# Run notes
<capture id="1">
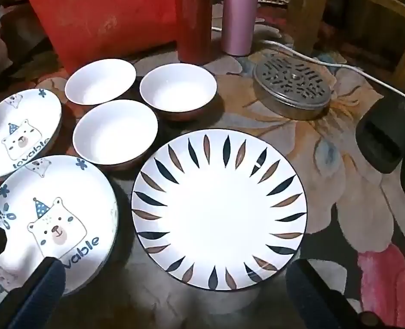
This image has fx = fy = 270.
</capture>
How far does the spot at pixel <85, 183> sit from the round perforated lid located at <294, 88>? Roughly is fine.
341 mm
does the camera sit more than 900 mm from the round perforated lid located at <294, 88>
No
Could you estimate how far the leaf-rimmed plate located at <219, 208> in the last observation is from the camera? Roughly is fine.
311 mm
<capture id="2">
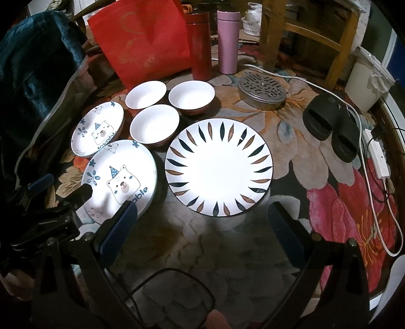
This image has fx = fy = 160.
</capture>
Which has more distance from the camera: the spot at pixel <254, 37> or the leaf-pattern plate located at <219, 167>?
The spot at pixel <254, 37>
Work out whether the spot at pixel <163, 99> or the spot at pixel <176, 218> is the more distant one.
The spot at pixel <163, 99>
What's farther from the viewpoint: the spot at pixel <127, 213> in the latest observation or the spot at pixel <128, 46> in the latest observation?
The spot at pixel <128, 46> in the latest observation
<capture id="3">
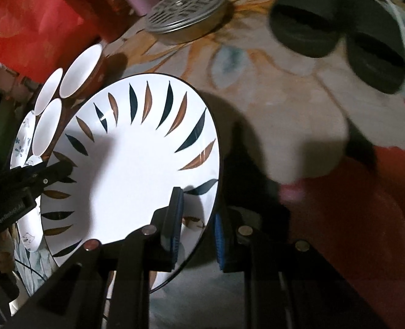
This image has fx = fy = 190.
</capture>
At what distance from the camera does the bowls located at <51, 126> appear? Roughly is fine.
266 mm
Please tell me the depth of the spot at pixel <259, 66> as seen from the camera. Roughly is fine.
184 mm
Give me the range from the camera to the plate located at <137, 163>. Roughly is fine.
177 mm
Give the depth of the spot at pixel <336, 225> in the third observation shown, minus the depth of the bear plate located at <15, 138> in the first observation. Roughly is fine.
-230 mm
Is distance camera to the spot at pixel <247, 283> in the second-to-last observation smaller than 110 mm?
No
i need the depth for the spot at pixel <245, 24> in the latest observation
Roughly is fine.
206 mm
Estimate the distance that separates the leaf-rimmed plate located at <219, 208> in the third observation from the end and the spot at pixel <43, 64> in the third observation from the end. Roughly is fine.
508 mm
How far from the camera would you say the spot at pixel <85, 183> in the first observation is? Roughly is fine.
306 mm
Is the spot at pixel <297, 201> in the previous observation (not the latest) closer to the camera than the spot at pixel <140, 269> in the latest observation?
No
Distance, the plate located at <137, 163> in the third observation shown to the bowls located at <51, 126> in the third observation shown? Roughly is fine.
248 mm
